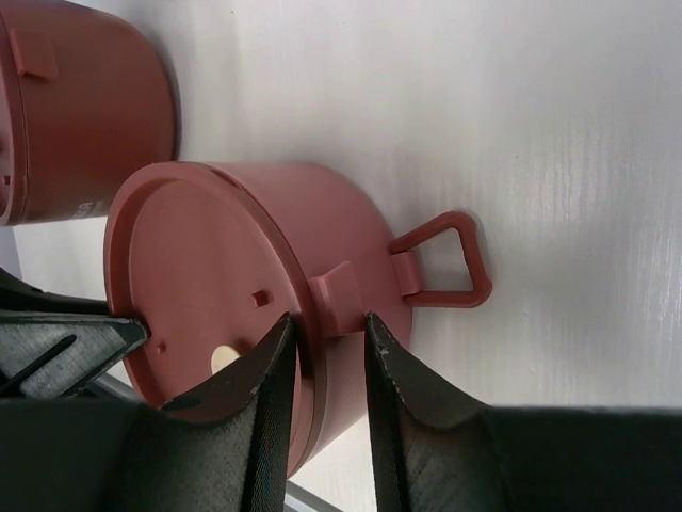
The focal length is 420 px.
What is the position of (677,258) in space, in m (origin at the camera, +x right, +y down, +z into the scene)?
(0.101, 0.000, 0.124)

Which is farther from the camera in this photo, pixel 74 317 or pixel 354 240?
pixel 74 317

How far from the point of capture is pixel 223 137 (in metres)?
0.259

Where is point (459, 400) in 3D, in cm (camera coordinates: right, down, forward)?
(2.2, 2.5, 7.5)

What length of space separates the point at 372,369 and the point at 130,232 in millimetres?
156

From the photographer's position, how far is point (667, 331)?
0.129 m

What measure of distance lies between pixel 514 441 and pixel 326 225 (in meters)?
0.131

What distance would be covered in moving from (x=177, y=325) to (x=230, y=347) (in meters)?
0.046

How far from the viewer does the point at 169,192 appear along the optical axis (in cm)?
18.0

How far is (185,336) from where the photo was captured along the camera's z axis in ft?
0.661

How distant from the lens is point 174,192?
0.582 feet

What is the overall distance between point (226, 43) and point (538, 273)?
0.697ft

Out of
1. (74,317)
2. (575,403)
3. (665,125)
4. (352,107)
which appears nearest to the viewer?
(665,125)

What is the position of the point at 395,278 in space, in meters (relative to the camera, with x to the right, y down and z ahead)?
(0.024, 0.008, 0.179)

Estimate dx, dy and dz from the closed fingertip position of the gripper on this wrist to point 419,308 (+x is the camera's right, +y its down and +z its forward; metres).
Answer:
(0.039, 0.002, 0.038)

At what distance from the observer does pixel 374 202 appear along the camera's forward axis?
0.633 feet

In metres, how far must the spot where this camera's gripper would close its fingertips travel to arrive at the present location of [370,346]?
0.034

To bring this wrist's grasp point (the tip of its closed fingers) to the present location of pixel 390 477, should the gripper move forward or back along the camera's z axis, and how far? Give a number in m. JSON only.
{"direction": "back", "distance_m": 0.074}

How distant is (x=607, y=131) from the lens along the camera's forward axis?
0.427 ft

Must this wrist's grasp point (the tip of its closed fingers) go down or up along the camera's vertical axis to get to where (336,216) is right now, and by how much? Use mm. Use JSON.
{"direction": "up", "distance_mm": 37}

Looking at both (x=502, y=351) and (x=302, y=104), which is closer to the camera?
(x=502, y=351)

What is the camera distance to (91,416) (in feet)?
0.108

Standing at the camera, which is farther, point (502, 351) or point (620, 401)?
point (502, 351)

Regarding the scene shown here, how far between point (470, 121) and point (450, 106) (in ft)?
0.035

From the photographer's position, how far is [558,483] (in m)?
0.030

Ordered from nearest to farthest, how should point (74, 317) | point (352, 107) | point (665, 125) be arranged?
point (665, 125) → point (352, 107) → point (74, 317)

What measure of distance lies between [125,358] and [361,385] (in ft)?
0.458
